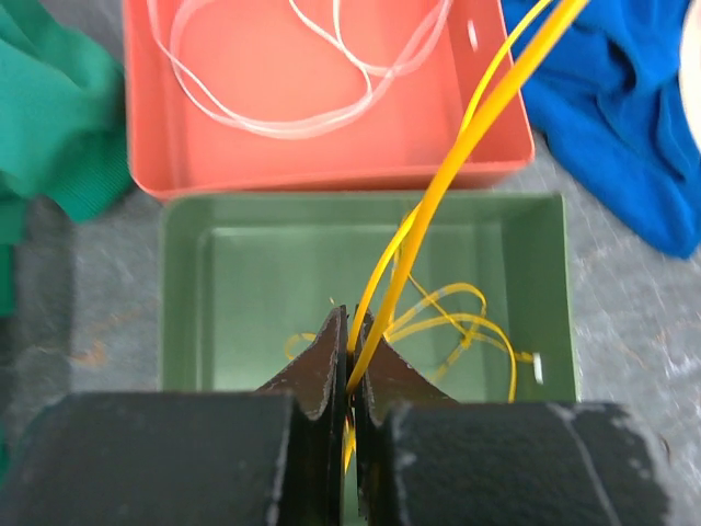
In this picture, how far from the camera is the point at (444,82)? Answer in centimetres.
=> 28.5 cm
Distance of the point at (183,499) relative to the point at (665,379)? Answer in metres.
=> 0.337 m
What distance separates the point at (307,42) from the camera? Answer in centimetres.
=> 27.8 cm
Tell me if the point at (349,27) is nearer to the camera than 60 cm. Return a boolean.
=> true
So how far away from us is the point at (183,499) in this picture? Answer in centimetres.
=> 2.9 cm
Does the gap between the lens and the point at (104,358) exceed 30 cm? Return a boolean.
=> false
